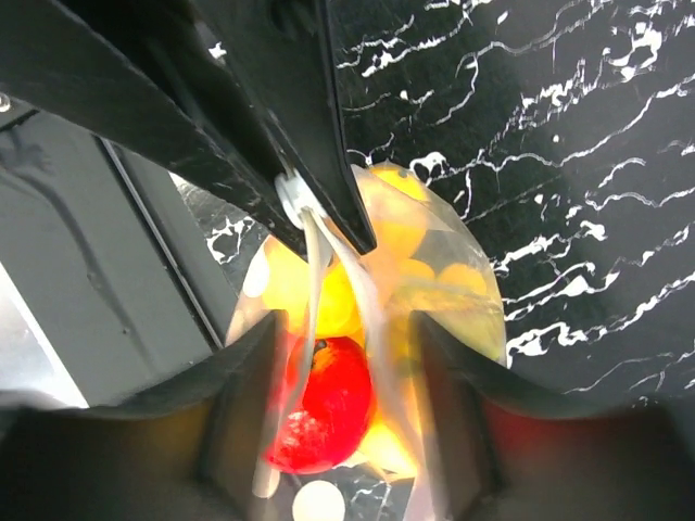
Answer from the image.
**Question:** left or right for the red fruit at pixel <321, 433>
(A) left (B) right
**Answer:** (A) left

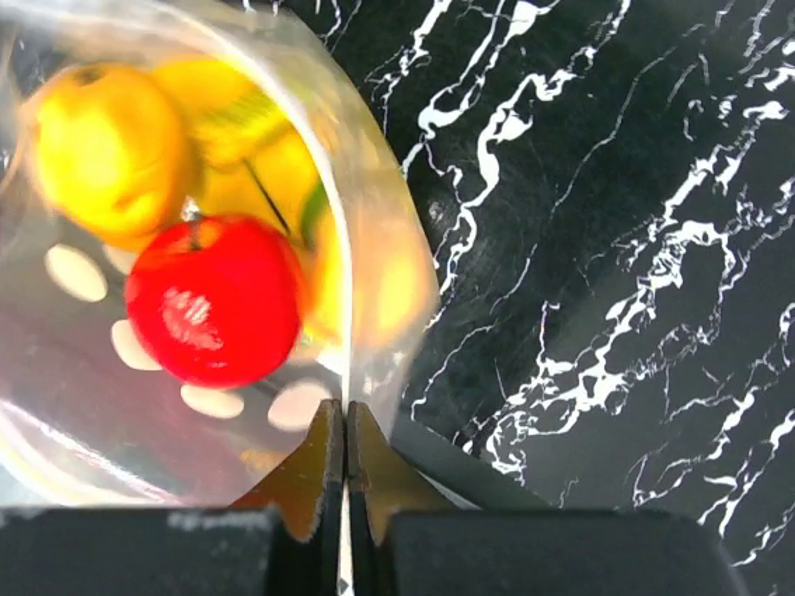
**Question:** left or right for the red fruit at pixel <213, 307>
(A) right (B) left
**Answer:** (B) left

